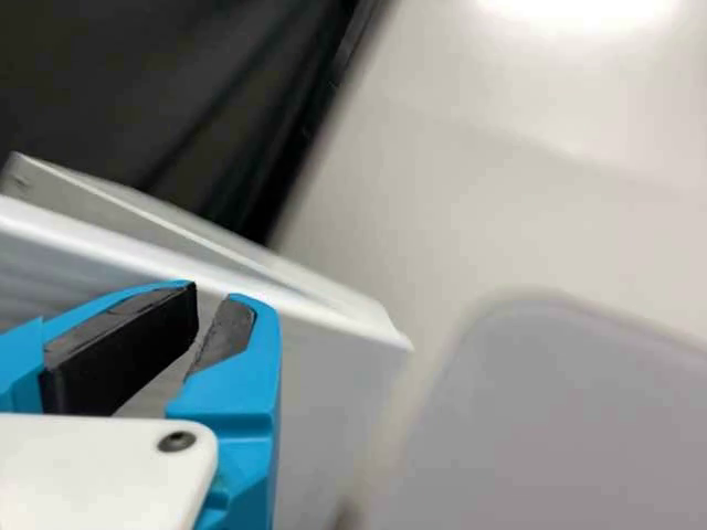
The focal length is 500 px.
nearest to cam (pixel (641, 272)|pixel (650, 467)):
Pixel (650, 467).
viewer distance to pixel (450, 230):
0.868 m.
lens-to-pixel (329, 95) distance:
1.003 m.
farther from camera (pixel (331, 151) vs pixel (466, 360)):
Pixel (331, 151).
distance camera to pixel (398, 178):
0.925 m.
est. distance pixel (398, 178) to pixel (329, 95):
0.235 m.
